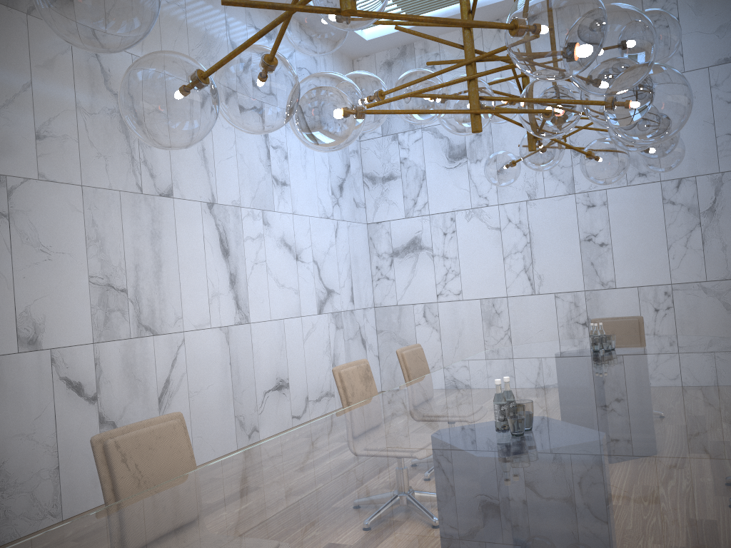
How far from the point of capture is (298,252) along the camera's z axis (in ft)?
25.3

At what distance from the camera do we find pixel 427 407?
10.7 feet

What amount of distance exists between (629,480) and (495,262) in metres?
6.86

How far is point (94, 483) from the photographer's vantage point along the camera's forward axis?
15.9ft

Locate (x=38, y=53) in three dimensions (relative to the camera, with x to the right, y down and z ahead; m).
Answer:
(-2.47, -1.67, 4.77)

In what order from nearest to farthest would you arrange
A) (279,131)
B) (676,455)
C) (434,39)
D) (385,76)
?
1. (676,455)
2. (434,39)
3. (279,131)
4. (385,76)

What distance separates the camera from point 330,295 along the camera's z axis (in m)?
8.29

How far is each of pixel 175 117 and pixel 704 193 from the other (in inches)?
287

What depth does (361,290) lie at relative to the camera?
29.9 feet

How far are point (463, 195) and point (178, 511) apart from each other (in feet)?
24.1

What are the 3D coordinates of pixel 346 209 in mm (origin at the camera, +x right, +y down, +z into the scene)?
(-267, -911, 8927)

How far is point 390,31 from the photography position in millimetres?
8713

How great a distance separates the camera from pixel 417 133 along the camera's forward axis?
9084mm

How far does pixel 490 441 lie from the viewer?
96.2 inches

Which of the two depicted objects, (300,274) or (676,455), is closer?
(676,455)

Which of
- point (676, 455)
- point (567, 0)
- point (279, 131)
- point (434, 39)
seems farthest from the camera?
point (279, 131)

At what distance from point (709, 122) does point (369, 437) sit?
21.9 feet

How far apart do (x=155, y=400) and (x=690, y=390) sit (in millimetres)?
4189

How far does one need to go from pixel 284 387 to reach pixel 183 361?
1.65m

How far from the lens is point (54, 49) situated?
490 centimetres

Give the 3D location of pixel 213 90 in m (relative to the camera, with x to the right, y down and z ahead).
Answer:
(-0.44, -0.53, 1.82)

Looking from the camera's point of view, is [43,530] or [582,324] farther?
[582,324]
